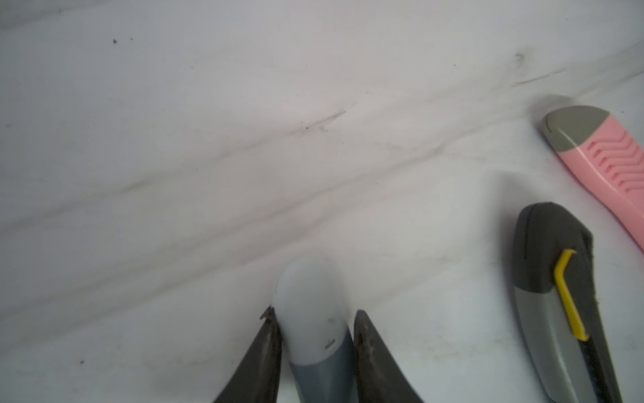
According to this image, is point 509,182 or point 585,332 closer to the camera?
point 585,332

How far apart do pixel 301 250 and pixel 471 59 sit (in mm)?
136

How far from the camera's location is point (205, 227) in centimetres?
9.6

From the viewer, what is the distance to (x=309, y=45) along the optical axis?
11.3 centimetres

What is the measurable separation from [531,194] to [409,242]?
7.7 cm

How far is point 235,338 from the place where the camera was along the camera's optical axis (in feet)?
0.31

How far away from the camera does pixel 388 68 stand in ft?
0.39

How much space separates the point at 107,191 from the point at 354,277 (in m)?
0.11

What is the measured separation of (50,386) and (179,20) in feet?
0.48

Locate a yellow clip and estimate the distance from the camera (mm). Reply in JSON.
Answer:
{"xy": [569, 301], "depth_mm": 95}

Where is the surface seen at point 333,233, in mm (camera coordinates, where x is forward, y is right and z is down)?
(104, 7, 16)

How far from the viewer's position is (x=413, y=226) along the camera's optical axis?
0.363 feet

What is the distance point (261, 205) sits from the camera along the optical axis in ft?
0.33

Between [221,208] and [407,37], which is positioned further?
[407,37]

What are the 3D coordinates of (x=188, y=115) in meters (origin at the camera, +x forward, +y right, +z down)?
(0.101, -0.058, -0.034)

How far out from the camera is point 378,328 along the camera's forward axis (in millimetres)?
103

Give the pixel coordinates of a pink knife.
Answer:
(609, 164)

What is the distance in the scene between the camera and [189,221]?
9.6cm
